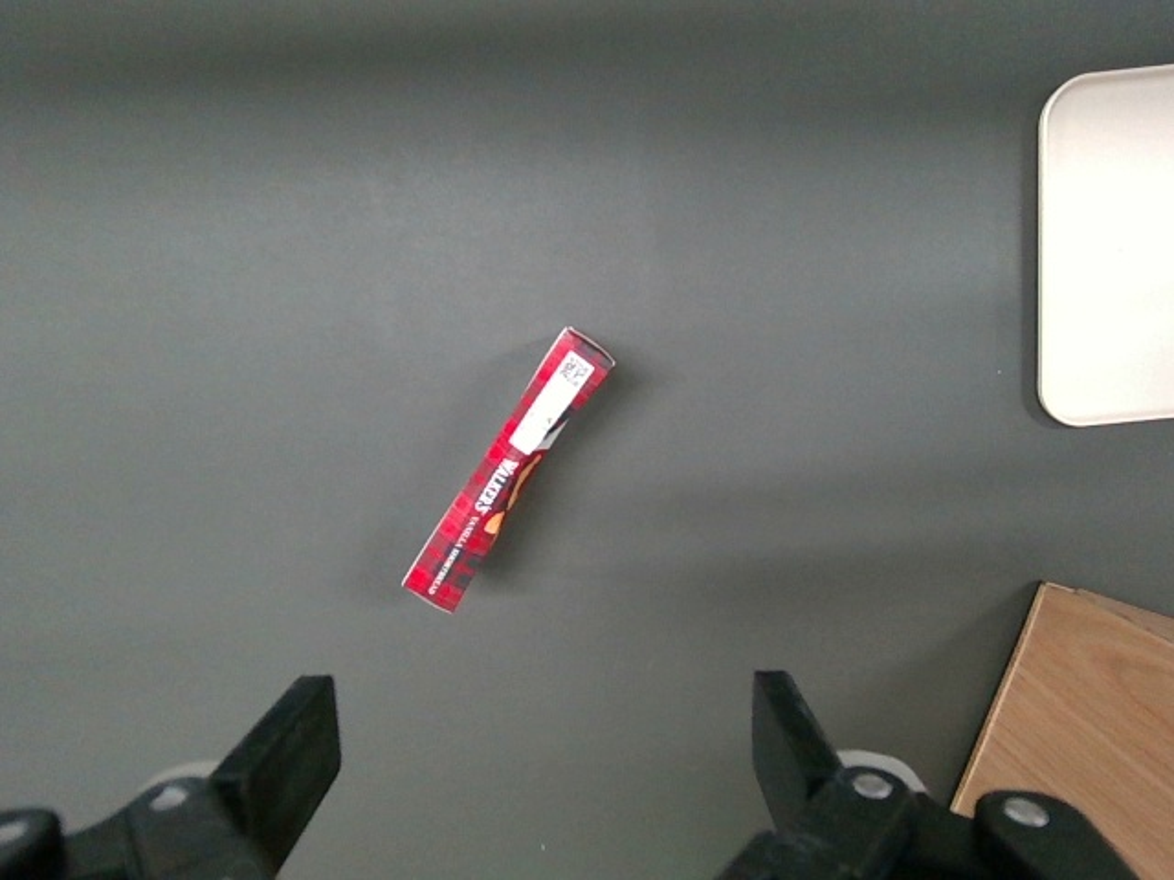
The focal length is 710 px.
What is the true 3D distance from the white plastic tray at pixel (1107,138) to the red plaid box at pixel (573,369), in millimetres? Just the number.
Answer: 447
